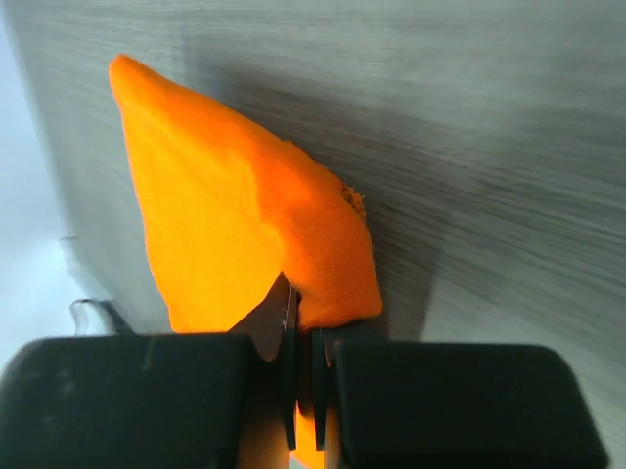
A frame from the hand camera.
estimated depth of pixel (505, 257) - 12.4 cm
estimated depth of pixel (195, 125) - 15.2 cm
estimated depth of pixel (191, 119) - 15.4 cm
estimated depth of pixel (506, 150) - 11.3 cm
estimated depth of pixel (60, 180) - 58.6 cm
estimated depth of pixel (271, 333) - 8.4 cm
pixel (439, 256) camera distance - 14.2 cm
